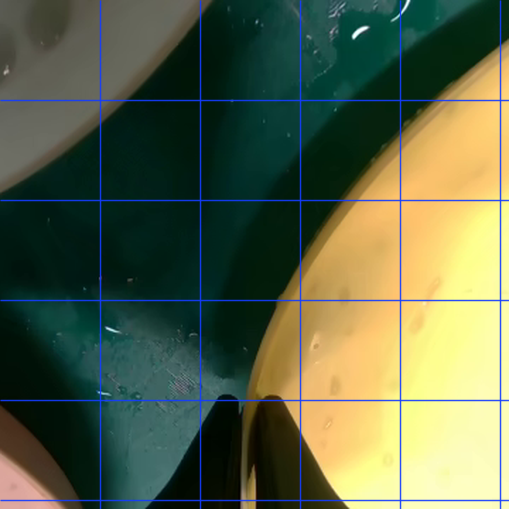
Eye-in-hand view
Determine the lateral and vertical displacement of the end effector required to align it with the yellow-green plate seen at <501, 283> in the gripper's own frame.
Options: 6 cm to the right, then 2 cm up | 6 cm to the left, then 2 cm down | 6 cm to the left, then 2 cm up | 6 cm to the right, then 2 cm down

6 cm to the right, then 2 cm up

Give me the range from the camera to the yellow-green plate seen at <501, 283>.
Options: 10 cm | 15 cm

10 cm

